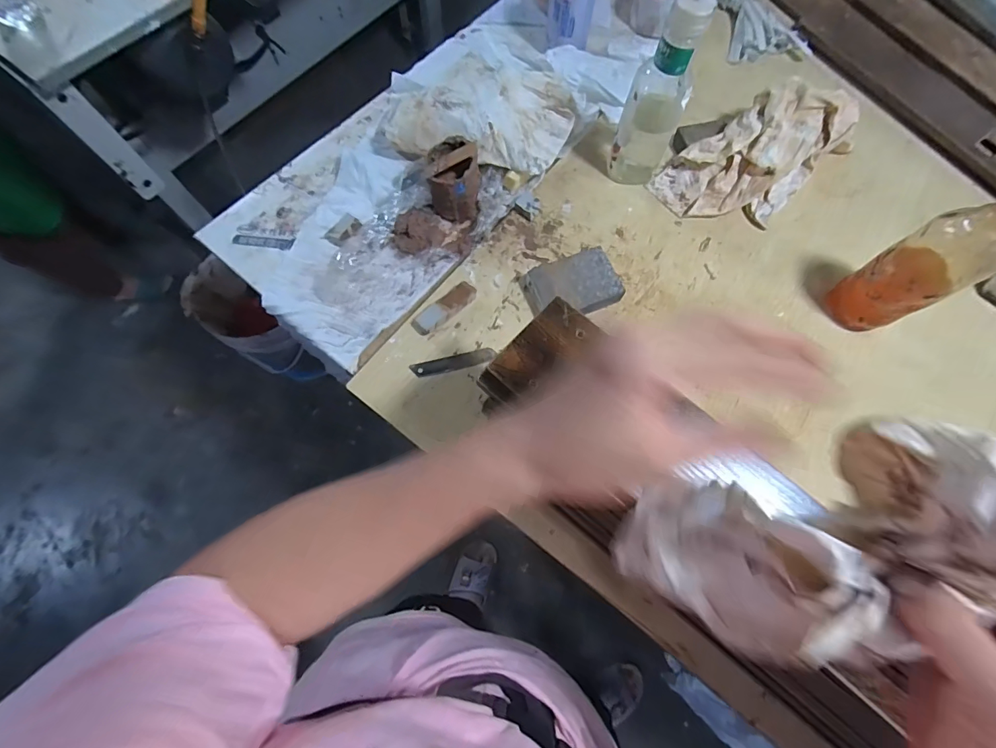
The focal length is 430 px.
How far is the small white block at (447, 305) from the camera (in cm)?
51.4
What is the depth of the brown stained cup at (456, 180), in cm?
54.3
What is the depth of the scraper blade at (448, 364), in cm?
50.0
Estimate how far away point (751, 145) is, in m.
0.516
